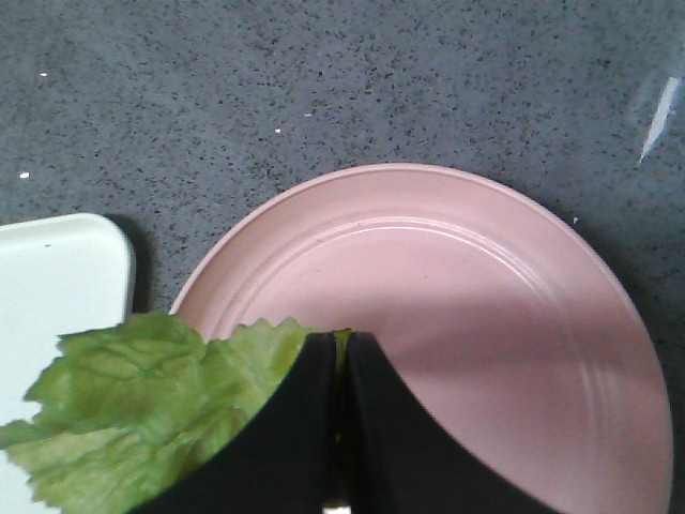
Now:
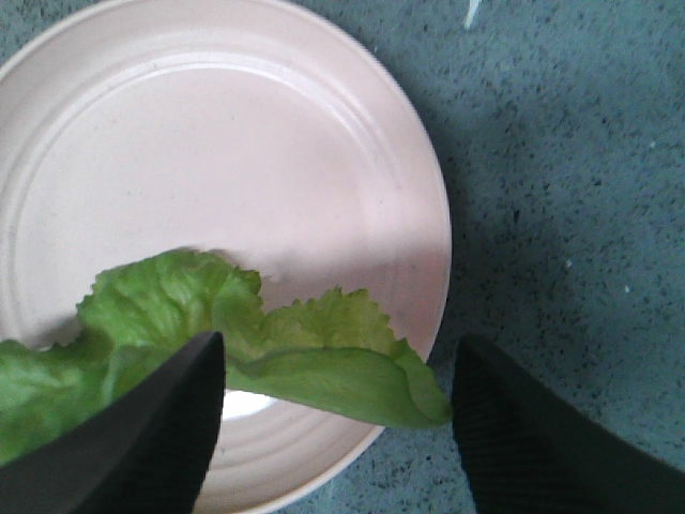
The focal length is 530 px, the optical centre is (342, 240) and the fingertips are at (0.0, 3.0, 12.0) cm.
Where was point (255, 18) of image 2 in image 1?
[456, 191]
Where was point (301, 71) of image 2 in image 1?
[497, 239]
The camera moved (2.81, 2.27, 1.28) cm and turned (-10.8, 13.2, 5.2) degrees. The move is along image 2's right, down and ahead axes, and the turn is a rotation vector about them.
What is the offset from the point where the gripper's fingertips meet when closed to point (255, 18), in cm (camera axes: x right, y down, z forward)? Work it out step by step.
In image 1: (456, 191)
Lens distortion: small
With the camera's turn undone = (456, 191) rotated by (10.8, -13.2, -5.2) degrees = (324, 84)
Parallax in x = 324 − 255 = 69 px
Pixels from centre = 324 − 342 = -18 px
Depth = (focal length × move right − pixels from centre × move ahead) ÷ parallax = (530 × 2.81 − (-18) × 1.28) ÷ 69 = (1489.3 − (-23.04)) ÷ 69 = 1512.34 ÷ 69 = 21.9 cm
Right of the camera = (x − centre x) × depth ÷ focal length = (255 − 342) × 21.9 ÷ 530 = -3.6 cm
Down from the camera = (y − centre y) × depth ÷ focal length = (18 − 240) × 21.9 ÷ 530 = -9.2 cm
Offset = (right, down, depth) − fingertips = (-3.6, -9.2, 21.9) − (0.0, 3.0, 12.0) = (-3.6, -12.2, 9.9) cm
Between the fingers? no
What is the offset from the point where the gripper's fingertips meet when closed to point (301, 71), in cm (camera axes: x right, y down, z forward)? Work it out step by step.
In image 1: (497, 239)
Lens distortion: small
With the camera's turn undone = (497, 239) rotated by (10.8, -13.2, -5.2) degrees = (367, 131)
Parallax in x = 367 − 301 = 66 px
Pixels from centre = 367 − 342 = 25 px
Depth = (focal length × move right − pixels from centre × move ahead) ÷ parallax = (530 × 2.81 − 25 × 1.28) ÷ 66 = (1489.3 − 32) ÷ 66 = 1457.3 ÷ 66 = 22.1 cm
Right of the camera = (x − centre x) × depth ÷ focal length = (301 − 342) × 22.1 ÷ 530 = -1.7 cm
Down from the camera = (y − centre y) × depth ÷ focal length = (71 − 240) × 22.1 ÷ 530 = -7.0 cm
Offset = (right, down, depth) − fingertips = (-1.7, -7.0, 22.1) − (0.0, 3.0, 12.0) = (-1.7, -10.0, 10.1) cm
Between the fingers? no
